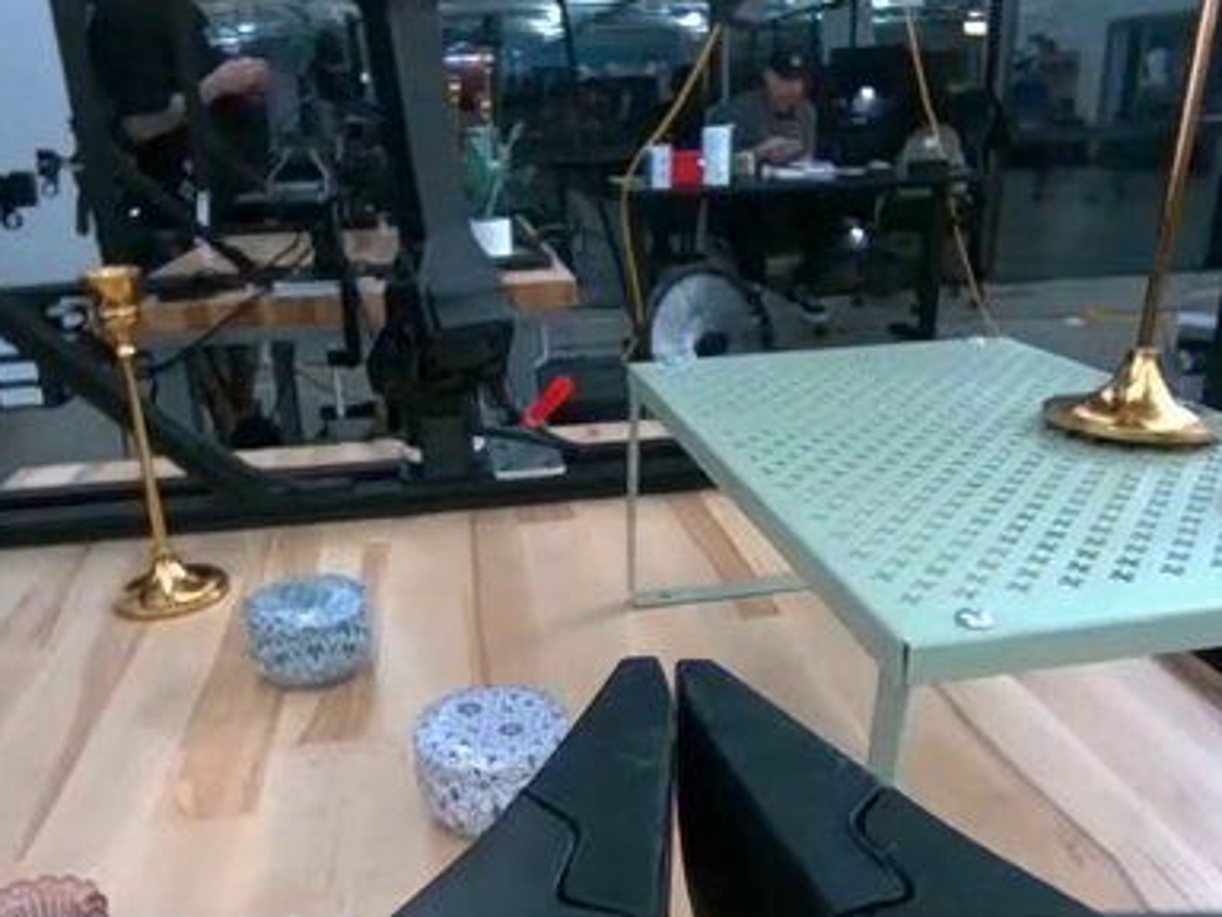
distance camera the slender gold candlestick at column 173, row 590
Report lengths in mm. Approximately 619mm
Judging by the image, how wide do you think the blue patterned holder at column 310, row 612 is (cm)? Approximately 6.0cm
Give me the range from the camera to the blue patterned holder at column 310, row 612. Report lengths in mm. Approximately 512mm
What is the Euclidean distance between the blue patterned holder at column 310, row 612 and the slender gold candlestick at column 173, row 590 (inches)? Approximately 6.1in
